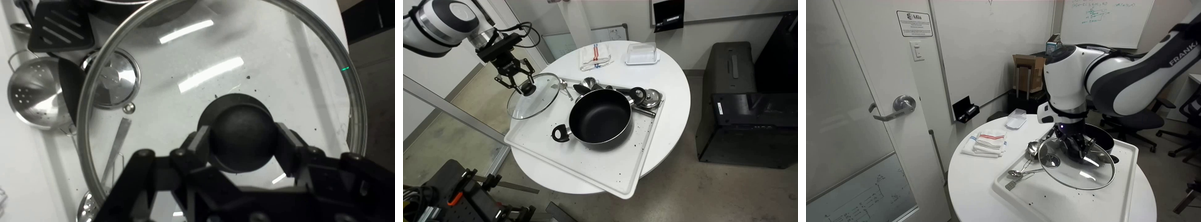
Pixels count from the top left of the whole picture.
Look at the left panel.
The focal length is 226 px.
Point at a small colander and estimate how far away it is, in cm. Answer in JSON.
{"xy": [40, 93], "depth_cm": 34.0}
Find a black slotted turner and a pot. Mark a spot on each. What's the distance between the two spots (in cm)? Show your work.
Black slotted turner: at (61, 28), depth ≈ 34.2 cm
Pot: at (114, 12), depth ≈ 30.9 cm
Gap across the image ≈ 9.1 cm
Depth gap = 34.2 - 30.9 = 3.3 cm
Distance = √(gap across the image² + depth gap²) = √(9.1² + 3.3²) = 9.7 cm
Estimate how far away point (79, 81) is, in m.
0.338
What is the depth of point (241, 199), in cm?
8.0
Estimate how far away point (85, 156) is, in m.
0.194
